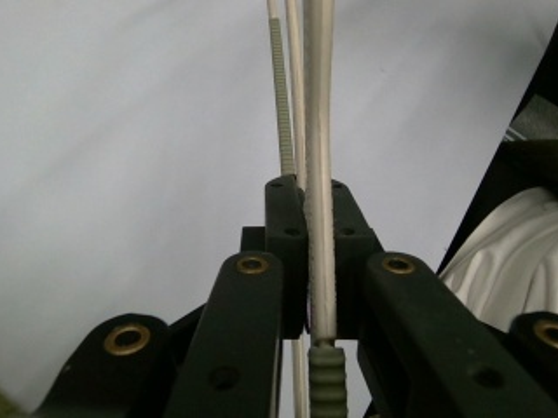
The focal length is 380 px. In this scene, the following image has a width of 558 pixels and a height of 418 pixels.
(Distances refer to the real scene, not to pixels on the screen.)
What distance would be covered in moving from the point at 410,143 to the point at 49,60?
0.916 feet

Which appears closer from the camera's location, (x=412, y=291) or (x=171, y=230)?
(x=412, y=291)

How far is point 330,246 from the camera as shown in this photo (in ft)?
0.267

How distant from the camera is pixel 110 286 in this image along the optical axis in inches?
8.42

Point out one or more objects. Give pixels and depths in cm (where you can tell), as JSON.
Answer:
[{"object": "sheet", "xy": [84, 175], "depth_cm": 23.9}, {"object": "hanger", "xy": [318, 175]}]

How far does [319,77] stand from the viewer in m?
0.078

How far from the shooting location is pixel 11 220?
218 millimetres

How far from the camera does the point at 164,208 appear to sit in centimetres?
24.0

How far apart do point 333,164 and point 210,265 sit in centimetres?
11.9

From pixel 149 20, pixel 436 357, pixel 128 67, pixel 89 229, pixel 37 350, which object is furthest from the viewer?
pixel 149 20

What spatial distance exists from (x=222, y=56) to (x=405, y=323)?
28.8 cm

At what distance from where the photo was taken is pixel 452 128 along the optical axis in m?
0.327

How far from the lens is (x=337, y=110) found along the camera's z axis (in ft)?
1.001

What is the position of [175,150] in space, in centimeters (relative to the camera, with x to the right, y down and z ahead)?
(-7.1, -4.0, 25.9)

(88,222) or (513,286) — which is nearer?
(88,222)

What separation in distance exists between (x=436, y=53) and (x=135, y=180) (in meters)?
0.303

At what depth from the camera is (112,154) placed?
0.814ft

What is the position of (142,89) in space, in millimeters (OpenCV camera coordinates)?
(-99, -87, 274)
